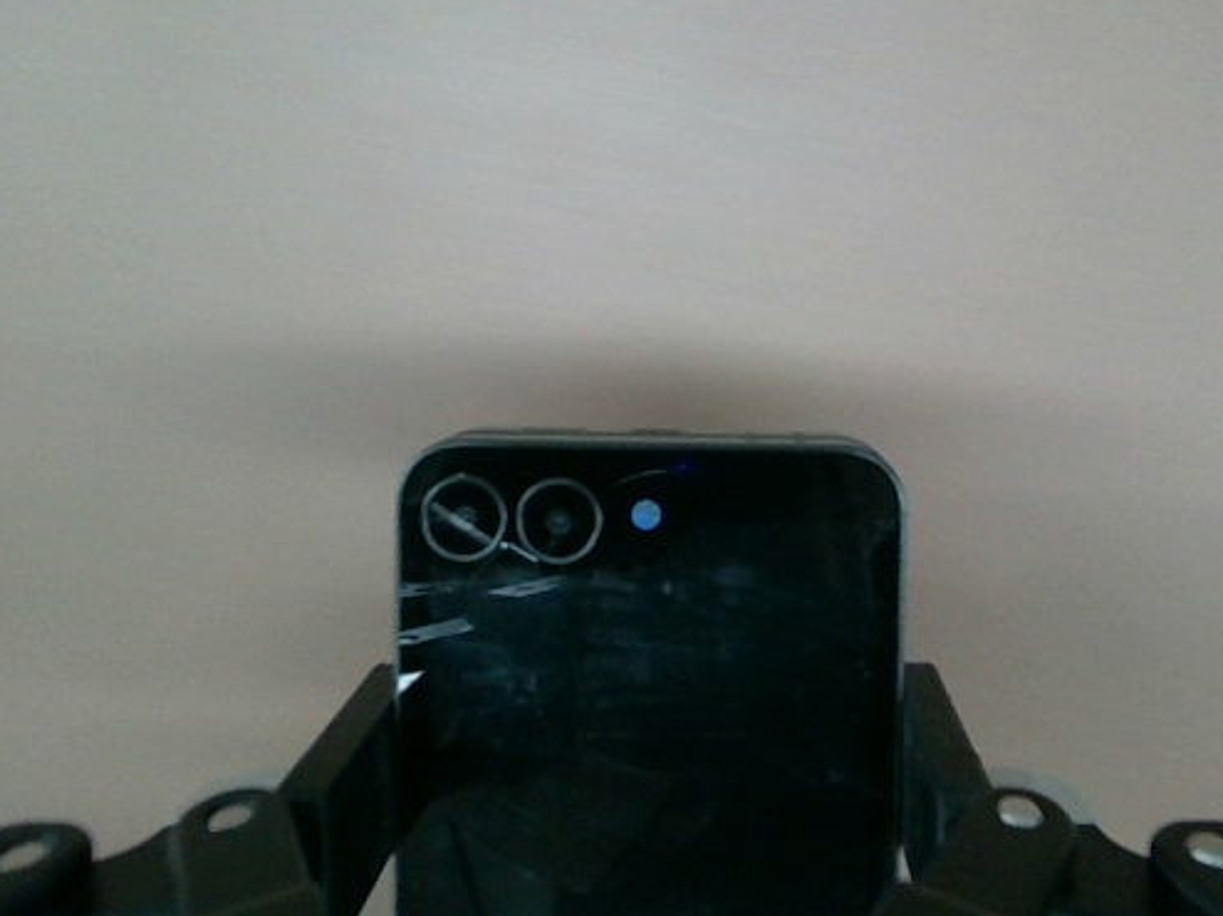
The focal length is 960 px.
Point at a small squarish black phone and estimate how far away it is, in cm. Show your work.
Position in the image: (652, 662)
Opposite edges: (399, 675), (899, 682)
Size in pixels = √((899 - 399)² + (682 - 675)²) = 500 px
True size ≈ 6.9 cm
Distance from the camera = focal length · true size / size in pixels = 960 · 6.9 / 500 = 13.2 cm
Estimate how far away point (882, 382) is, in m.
0.248
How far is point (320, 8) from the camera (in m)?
0.233
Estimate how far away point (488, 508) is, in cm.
13.1
